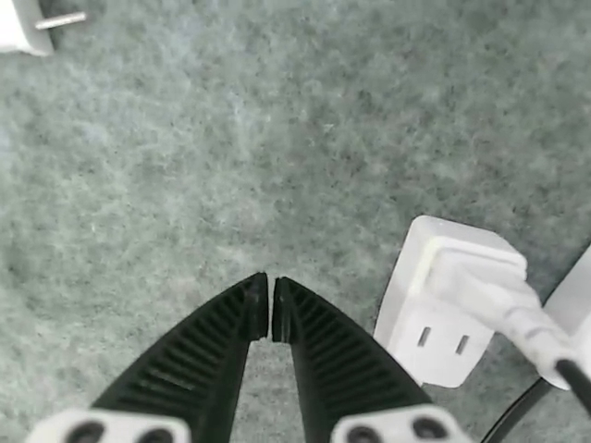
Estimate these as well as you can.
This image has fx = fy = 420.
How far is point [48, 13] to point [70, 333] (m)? Approx. 0.101 m
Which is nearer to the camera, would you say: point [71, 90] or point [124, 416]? Point [124, 416]
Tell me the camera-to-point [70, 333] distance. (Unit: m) Approx. 0.144 m
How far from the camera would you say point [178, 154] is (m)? Approx. 0.127 m
